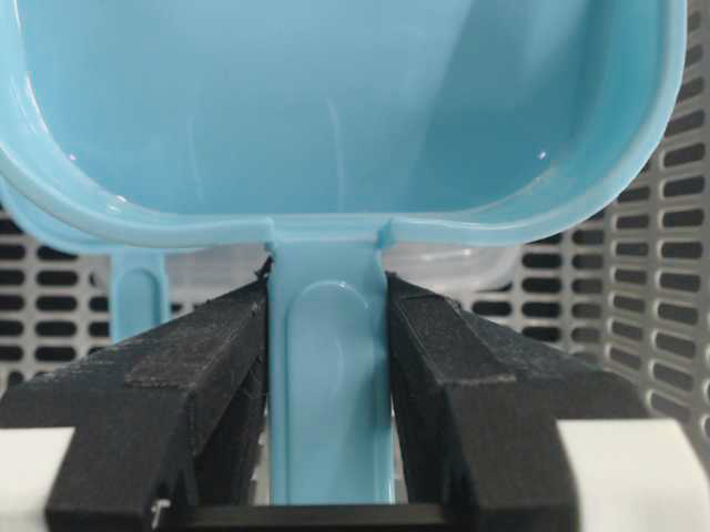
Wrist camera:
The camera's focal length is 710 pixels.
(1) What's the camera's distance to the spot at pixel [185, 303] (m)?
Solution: 0.322 metres
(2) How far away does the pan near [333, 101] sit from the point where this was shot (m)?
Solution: 0.175 metres
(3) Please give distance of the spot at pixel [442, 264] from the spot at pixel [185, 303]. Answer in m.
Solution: 0.120 metres
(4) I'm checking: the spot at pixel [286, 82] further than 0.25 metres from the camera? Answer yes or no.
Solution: No
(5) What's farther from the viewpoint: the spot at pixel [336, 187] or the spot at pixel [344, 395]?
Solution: The spot at pixel [336, 187]
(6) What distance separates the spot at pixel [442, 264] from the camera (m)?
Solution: 0.332 metres
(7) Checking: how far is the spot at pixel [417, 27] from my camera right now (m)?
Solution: 0.175 metres
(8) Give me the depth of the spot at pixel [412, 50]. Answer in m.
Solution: 0.175 metres
